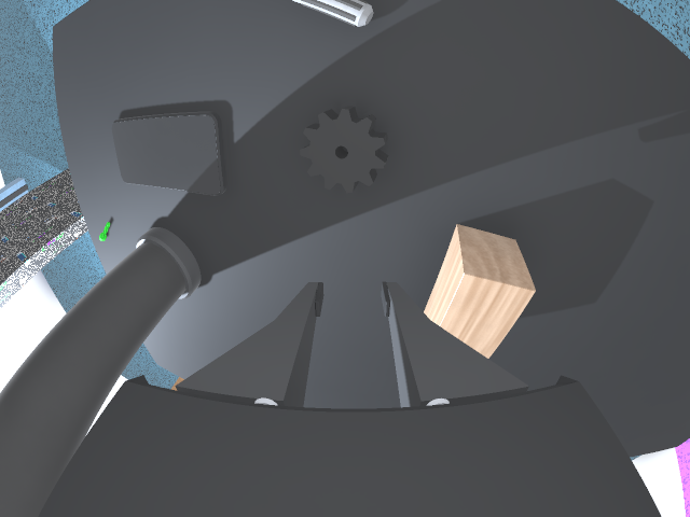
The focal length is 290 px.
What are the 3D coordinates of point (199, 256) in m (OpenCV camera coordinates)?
(-0.152, -0.002, 0.277)

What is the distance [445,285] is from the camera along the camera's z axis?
0.182m

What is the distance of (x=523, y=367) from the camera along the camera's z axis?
255mm

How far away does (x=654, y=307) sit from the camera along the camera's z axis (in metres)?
0.168

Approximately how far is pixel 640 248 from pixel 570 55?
16.2 centimetres

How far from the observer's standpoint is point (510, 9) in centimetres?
10.0

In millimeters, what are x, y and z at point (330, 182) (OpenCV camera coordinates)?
(-9, -48, 177)

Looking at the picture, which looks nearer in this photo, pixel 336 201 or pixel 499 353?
pixel 336 201

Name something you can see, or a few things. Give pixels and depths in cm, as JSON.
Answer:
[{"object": "block", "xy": [480, 289], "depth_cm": 14.8}]

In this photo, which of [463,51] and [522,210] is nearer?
[463,51]

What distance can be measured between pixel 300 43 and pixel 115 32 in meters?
0.197

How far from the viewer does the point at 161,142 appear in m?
0.198

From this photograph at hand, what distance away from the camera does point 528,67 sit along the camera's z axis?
117 mm

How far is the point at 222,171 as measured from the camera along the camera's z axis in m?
0.205

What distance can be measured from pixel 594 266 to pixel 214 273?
35.8 centimetres

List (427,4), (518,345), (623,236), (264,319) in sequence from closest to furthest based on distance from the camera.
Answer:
1. (427,4)
2. (623,236)
3. (518,345)
4. (264,319)

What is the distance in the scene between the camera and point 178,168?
0.209 metres

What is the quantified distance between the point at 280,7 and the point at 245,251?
20.2 cm
